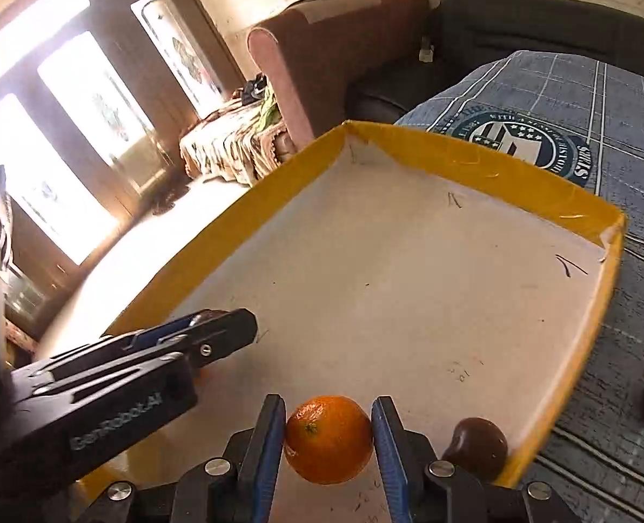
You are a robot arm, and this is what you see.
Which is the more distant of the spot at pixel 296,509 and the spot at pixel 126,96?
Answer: The spot at pixel 126,96.
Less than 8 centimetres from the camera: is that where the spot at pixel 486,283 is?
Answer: No.
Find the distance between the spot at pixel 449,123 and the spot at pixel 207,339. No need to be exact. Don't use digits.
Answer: Thirty centimetres.
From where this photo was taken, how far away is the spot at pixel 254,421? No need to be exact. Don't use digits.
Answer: Sixteen centimetres.
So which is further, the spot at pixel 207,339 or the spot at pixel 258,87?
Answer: The spot at pixel 258,87.
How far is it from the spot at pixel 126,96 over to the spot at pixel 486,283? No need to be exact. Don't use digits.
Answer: Three hundred six centimetres.
